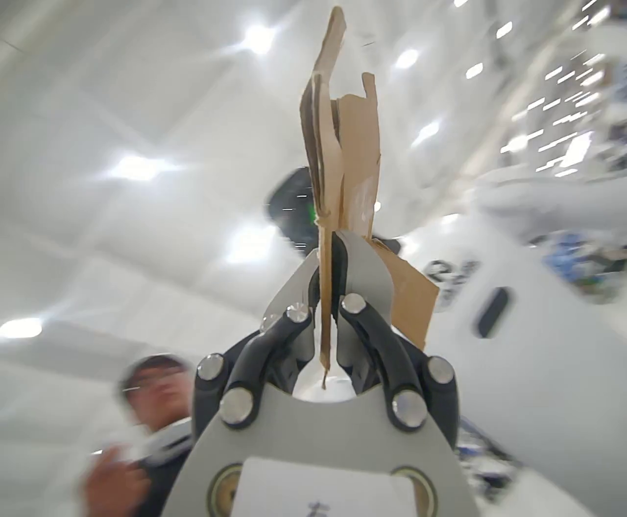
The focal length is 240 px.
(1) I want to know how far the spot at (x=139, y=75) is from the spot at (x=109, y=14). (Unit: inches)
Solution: 25.4 inches
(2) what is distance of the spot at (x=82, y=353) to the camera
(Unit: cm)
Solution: 330.6 centimeters
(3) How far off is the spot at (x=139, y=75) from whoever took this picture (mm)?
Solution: 2603 millimeters
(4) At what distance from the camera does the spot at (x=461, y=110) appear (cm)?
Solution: 423.9 centimeters
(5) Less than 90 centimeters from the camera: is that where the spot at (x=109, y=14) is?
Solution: No
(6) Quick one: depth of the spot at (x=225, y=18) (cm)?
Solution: 264.8 centimeters
